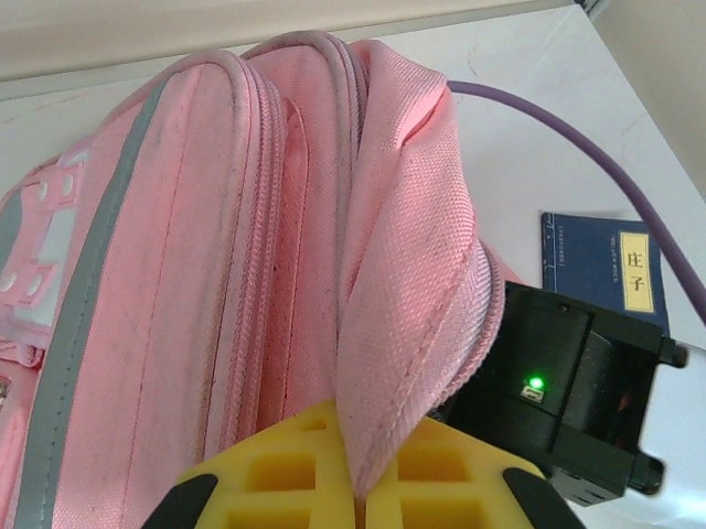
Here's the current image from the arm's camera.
Guess how far the blue booklet at (606, 266) is from the lens. Round it.
~19in
What's the z-distance of the point at (511, 173) from the camera? Round it.
~21in
Find the distance between the point at (547, 39) and the camera. Round it.
~24in
Next, the distance between the blue booklet at (606, 266) and the point at (426, 64). Round it.
~13in
Depth reading at the point at (426, 62)? Round it.
~22in
From this vantage point, how far off is the point at (643, 123)? Round it.
~24in
